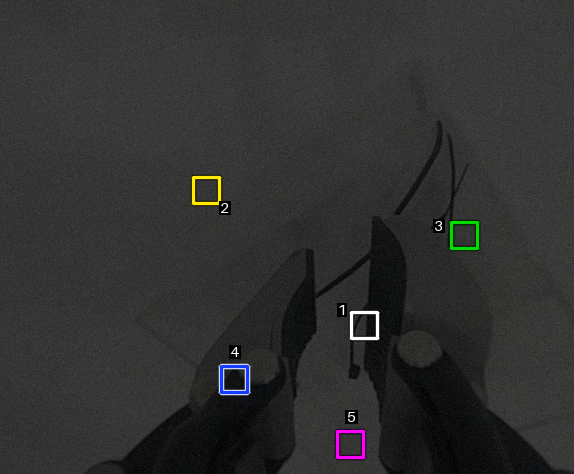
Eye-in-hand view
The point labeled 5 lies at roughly 20.6 centimetres from the camera.
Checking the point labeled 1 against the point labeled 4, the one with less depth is the point labeled 4.
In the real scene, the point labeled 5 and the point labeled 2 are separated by 14.1 centimetres, point to point.
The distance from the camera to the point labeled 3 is 13.6 centimetres.
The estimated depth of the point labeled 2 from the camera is 14.6 centimetres.
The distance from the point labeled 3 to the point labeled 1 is 5.2 centimetres.
